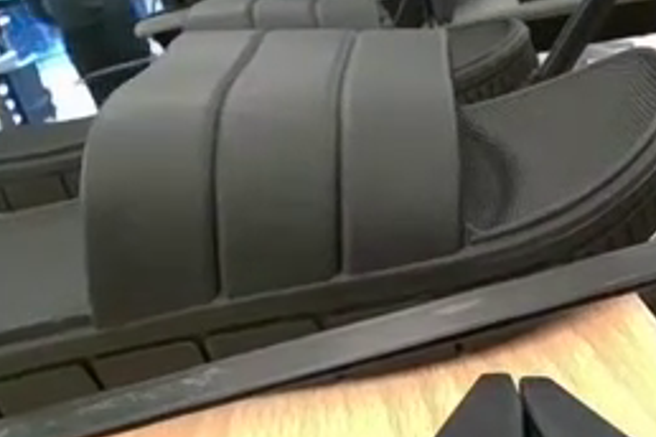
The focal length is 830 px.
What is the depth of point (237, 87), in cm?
14.8
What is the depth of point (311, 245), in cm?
13.9
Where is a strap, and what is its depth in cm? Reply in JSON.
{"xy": [273, 161], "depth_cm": 13.9}
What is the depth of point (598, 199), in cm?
16.0
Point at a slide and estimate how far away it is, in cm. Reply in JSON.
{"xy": [308, 199], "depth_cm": 13.9}
